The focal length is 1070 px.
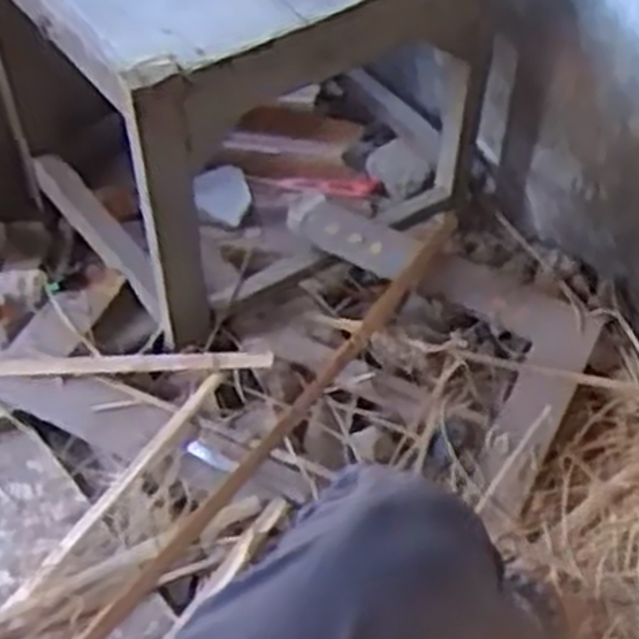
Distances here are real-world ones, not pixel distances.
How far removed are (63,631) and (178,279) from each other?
36.9cm

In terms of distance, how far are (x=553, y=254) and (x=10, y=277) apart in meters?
0.679

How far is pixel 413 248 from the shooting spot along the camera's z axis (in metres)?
1.322

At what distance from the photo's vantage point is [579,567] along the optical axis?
109.7 centimetres

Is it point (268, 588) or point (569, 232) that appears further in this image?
point (569, 232)

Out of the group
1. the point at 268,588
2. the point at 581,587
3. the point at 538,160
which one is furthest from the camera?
the point at 538,160

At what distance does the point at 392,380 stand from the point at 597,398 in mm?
239

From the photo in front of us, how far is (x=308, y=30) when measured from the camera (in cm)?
99.3

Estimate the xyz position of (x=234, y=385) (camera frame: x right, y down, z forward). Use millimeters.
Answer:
(-94, 75, 1240)

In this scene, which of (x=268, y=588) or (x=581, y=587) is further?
(x=581, y=587)

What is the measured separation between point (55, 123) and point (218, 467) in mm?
532

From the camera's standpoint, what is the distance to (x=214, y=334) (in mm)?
1282

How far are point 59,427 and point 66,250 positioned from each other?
29.5 cm

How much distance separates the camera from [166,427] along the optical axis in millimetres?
1209

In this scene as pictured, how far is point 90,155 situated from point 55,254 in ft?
0.454

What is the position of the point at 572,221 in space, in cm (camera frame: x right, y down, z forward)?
(32.5, -12.6, 135.3)

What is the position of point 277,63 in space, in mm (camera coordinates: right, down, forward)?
(-37, -237, 1005)

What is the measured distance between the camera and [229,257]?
1.423 meters

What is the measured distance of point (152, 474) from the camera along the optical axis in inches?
46.65

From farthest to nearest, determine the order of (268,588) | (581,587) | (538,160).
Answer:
(538,160) → (581,587) → (268,588)

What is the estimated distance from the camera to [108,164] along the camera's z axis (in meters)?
1.462

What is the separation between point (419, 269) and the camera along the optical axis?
1313 mm
